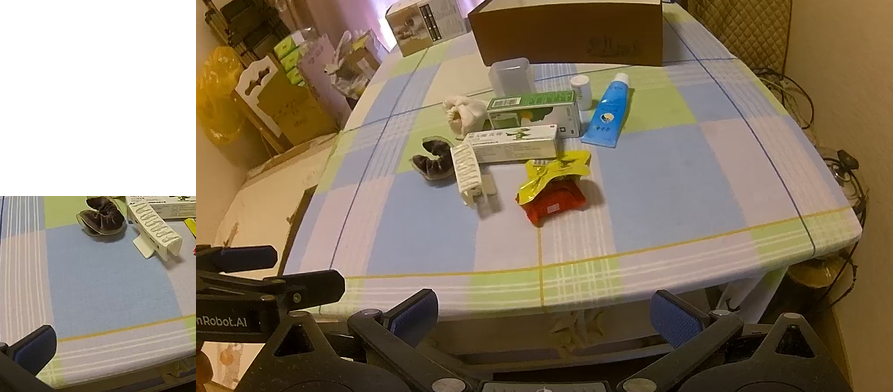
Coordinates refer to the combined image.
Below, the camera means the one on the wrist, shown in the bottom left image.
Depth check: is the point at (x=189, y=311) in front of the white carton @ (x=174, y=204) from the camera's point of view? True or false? True
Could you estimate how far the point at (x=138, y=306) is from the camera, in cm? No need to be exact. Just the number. 34
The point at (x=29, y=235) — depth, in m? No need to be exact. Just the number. 0.41
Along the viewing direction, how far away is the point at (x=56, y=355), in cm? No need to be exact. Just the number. 31
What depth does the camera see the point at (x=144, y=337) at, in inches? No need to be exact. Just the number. 12
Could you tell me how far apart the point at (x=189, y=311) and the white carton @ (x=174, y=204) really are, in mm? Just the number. 158
